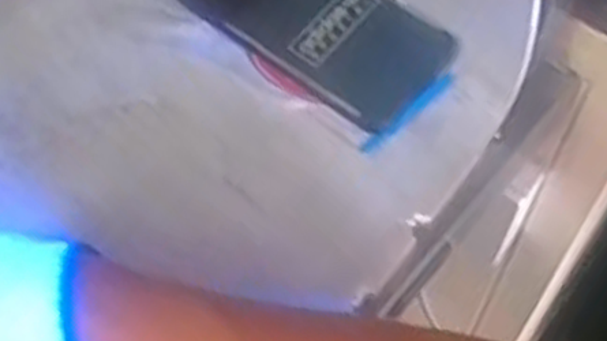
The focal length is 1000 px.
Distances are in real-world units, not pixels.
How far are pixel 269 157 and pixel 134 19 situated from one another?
12.5cm

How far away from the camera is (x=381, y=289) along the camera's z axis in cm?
52.5

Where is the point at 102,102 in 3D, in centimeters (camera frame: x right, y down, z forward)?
(-11.6, -3.9, 57.3)

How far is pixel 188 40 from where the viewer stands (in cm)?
59.5

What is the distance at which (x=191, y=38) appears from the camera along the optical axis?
59.6 centimetres

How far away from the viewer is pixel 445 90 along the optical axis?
0.584m

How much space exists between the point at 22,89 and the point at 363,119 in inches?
7.79

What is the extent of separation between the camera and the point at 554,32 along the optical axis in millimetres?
612

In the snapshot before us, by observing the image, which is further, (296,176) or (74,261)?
(296,176)

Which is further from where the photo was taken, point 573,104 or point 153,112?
point 573,104

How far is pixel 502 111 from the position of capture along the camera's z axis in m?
0.578

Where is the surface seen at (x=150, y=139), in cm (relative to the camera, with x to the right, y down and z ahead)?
(-8.7, -1.7, 56.5)

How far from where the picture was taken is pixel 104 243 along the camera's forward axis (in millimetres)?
532

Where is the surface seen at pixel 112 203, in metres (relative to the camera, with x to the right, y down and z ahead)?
(-0.104, 0.018, 0.543)

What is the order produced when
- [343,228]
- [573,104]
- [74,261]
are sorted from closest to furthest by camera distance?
[74,261] → [343,228] → [573,104]

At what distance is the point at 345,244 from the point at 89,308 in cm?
22.2

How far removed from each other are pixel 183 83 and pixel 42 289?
25.1cm

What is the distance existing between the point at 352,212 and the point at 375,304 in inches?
2.13

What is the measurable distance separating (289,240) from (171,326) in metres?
0.202

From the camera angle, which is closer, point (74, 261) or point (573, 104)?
point (74, 261)

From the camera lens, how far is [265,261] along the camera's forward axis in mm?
532

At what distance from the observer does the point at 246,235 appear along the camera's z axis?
54.0 centimetres

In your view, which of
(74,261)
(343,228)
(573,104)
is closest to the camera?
(74,261)
